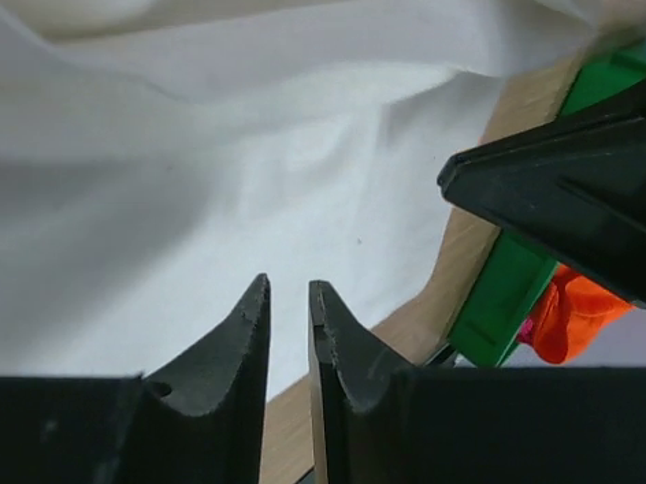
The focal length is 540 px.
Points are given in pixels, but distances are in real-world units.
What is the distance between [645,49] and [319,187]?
0.480 m

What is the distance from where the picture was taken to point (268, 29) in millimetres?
140

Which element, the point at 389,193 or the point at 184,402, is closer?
the point at 184,402

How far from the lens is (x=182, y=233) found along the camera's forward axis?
0.168 m

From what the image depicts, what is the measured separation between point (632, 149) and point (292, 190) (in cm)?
11.4

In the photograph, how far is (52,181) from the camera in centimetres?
12.5

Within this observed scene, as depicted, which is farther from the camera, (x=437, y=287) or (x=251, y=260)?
(x=437, y=287)

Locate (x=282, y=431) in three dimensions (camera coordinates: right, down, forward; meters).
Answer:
(-0.028, 0.132, 0.380)

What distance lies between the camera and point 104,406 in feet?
0.106

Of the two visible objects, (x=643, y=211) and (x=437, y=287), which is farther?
(x=437, y=287)

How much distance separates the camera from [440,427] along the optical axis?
0.032 meters

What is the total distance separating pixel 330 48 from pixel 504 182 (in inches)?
2.95

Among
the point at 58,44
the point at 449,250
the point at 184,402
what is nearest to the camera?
the point at 184,402

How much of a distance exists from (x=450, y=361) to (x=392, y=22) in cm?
56.0

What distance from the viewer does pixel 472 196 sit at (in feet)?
0.609

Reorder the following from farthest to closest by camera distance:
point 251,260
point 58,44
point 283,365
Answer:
point 283,365
point 251,260
point 58,44

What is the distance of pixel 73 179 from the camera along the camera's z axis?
0.129 metres

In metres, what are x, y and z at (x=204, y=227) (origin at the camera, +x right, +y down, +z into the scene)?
(-0.039, -0.005, 0.176)

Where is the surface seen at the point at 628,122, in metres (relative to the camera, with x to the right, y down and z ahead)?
(0.100, -0.039, 0.175)

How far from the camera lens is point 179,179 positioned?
0.156m

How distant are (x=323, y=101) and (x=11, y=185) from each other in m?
0.089

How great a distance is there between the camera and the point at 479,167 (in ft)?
0.596

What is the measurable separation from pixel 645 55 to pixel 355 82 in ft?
1.440
